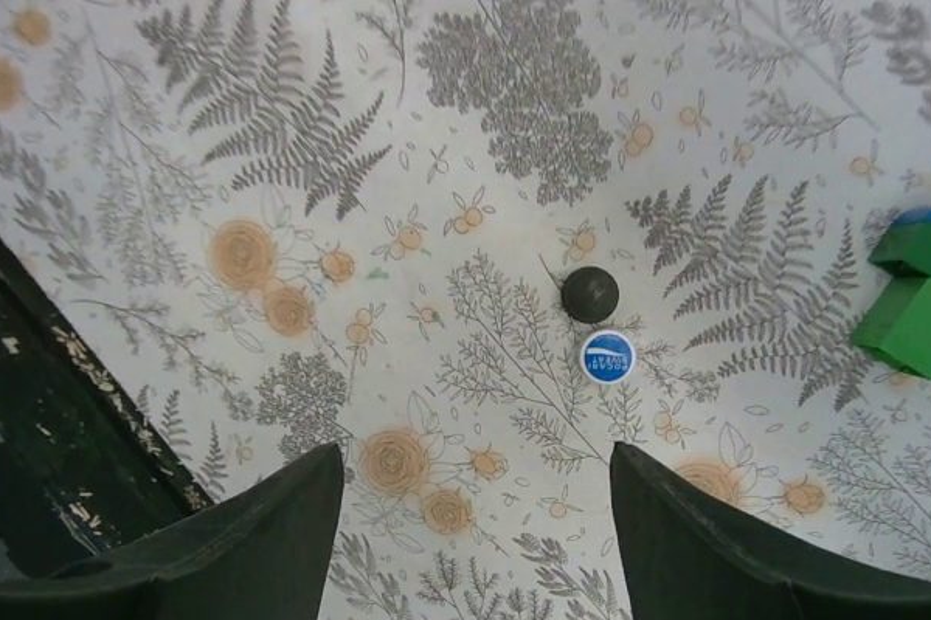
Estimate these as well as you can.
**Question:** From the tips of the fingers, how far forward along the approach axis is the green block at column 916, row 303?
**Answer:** Approx. 12.5 cm

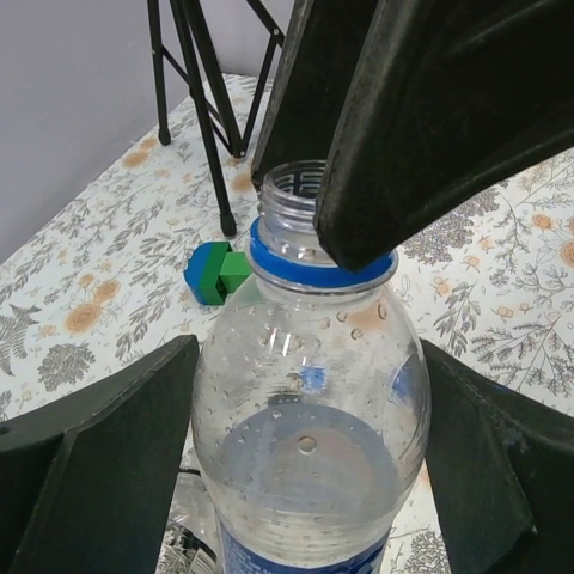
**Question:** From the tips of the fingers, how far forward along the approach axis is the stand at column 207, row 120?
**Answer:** Approx. 37.9 cm

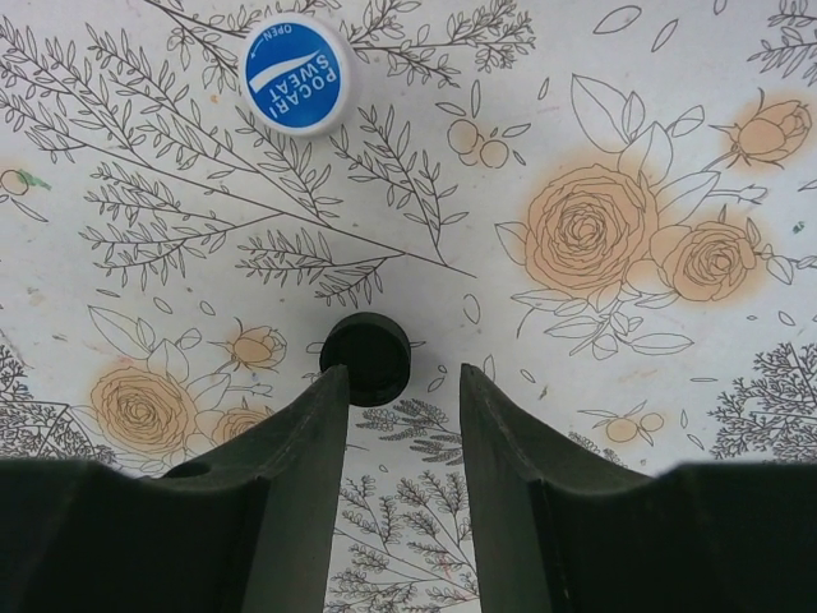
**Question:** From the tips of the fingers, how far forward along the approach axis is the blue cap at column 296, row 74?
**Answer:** Approx. 4.6 cm

